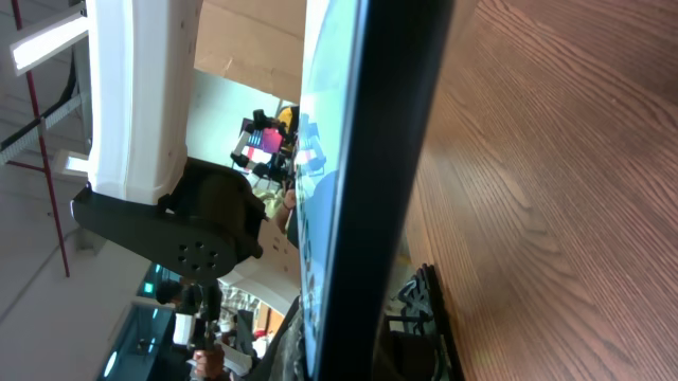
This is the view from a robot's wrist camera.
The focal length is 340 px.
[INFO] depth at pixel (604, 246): 32.1 centimeters
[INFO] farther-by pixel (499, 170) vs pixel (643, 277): 20.3 centimeters
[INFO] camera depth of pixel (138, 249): 27.3 centimeters
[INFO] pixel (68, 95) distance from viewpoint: 305.9 centimeters
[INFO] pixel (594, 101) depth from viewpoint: 37.3 centimeters
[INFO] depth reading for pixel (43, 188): 350.9 centimeters
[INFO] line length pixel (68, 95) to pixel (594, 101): 387.4 centimeters
